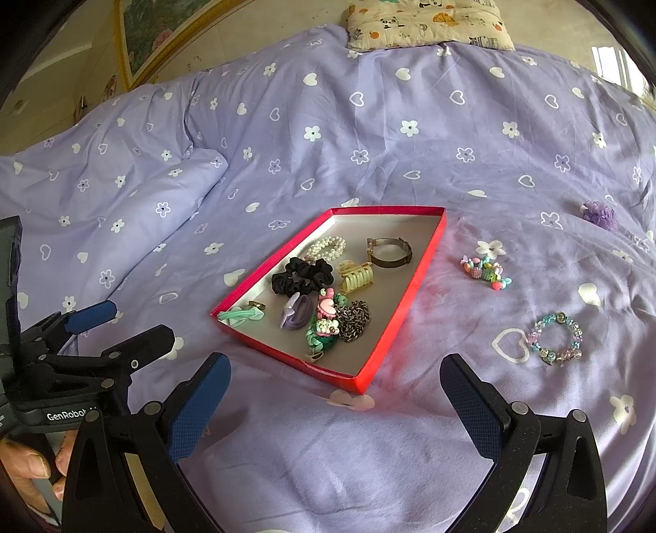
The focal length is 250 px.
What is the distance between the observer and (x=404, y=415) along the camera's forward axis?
5.36 inches

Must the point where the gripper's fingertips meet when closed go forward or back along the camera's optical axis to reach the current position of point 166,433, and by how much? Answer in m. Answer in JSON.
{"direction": "back", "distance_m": 0.075}

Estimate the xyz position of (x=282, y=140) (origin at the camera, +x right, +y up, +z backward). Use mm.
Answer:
(-134, 373, -586)

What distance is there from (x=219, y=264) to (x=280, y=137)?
400 mm

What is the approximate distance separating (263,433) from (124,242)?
61.1 centimetres

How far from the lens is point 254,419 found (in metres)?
0.143

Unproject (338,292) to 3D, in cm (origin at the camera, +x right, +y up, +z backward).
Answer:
(0.7, -1.3, -28.5)

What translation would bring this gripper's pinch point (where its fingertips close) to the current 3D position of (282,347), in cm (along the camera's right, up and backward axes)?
(-5.1, -3.0, -11.4)

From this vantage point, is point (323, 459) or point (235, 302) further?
point (235, 302)

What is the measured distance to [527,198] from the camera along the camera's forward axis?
1.079 ft

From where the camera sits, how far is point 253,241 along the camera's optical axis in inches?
17.47

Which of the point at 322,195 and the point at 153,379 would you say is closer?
the point at 153,379

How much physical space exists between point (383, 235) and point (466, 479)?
32.3 centimetres

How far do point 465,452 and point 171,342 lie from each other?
0.190 m

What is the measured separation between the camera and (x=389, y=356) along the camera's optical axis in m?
0.200

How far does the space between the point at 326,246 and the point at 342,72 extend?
45.3 centimetres

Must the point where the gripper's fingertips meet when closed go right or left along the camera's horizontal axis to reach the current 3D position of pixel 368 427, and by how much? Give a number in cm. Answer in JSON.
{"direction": "right", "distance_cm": 2.0}

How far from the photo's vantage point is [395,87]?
45.2cm

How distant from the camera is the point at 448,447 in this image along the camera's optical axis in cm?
11.0

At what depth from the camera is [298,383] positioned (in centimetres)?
19.9

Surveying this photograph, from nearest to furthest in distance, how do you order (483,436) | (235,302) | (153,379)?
(483,436) → (153,379) → (235,302)

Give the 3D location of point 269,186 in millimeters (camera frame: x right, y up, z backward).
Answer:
(-165, 245, -605)

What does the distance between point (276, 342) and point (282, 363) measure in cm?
3.8

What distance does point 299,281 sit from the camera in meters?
0.302

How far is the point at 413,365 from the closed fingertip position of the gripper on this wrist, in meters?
0.091

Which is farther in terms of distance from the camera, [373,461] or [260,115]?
[260,115]

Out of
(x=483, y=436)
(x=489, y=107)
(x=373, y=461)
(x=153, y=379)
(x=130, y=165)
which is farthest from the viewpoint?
(x=130, y=165)
